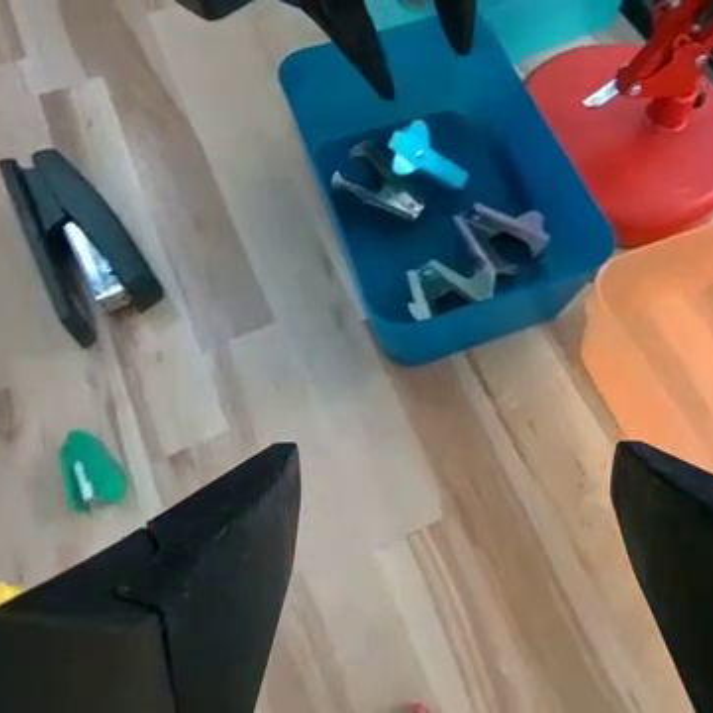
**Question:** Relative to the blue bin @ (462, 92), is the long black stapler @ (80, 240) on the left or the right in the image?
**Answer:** left

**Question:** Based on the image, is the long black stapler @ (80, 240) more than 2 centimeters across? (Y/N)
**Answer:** Y

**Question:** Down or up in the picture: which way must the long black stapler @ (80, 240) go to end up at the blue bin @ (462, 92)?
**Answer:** up

